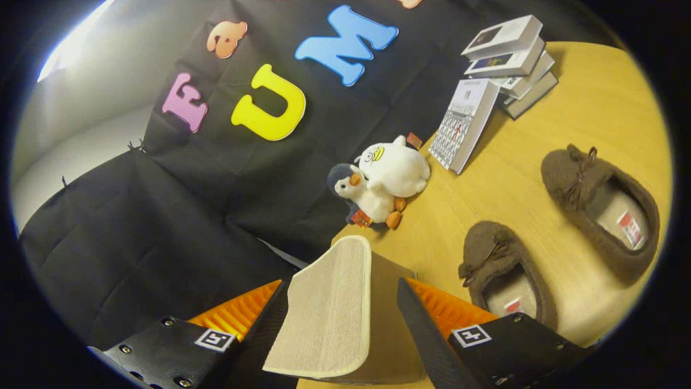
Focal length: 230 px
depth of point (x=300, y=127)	34.6in
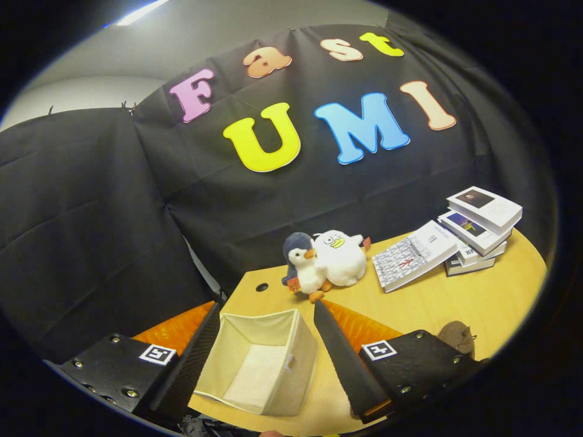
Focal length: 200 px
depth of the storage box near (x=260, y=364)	15.0in
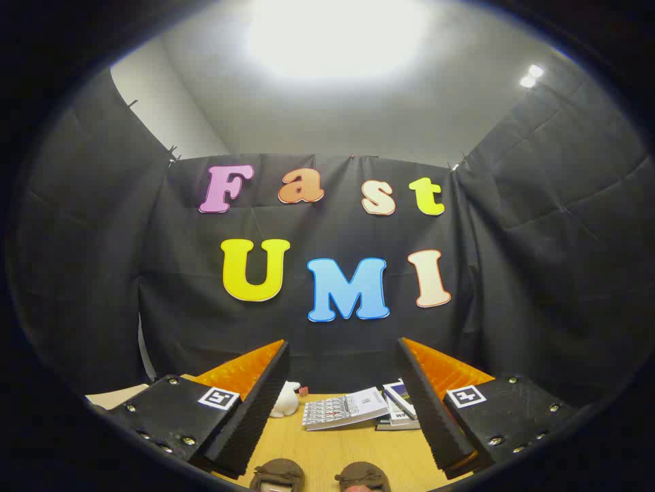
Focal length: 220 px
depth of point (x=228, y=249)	38.1in
